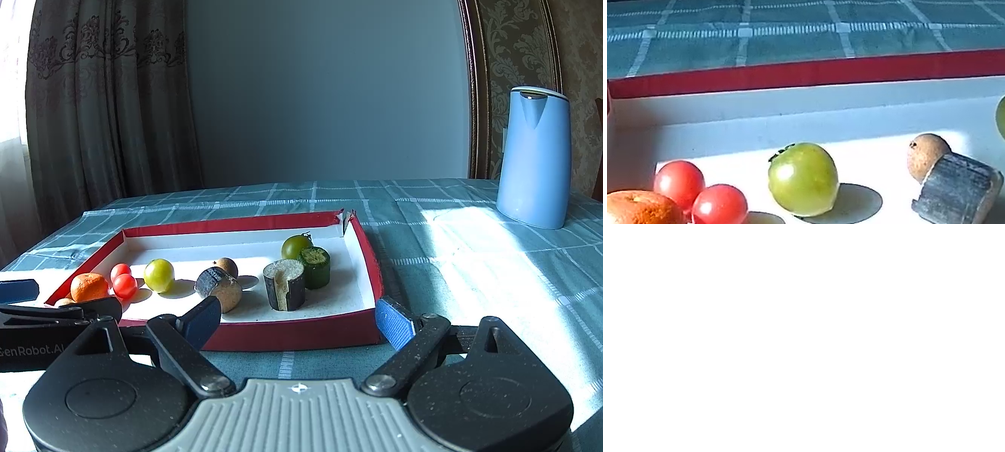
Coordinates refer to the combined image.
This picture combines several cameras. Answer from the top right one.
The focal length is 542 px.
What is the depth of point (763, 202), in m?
0.270
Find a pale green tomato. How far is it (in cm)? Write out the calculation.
Pixel: (803, 180)
Endpoints: (803, 142), (803, 217)
Size in pixels = 217 - 142 = 75 px
Physical size ≈ 3.6 cm
Distance from the camera = focal length · physical size / size in pixels = 542 · 3.6 / 75 = 26.0 cm
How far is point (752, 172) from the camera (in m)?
0.294
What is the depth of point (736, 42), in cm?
48.4
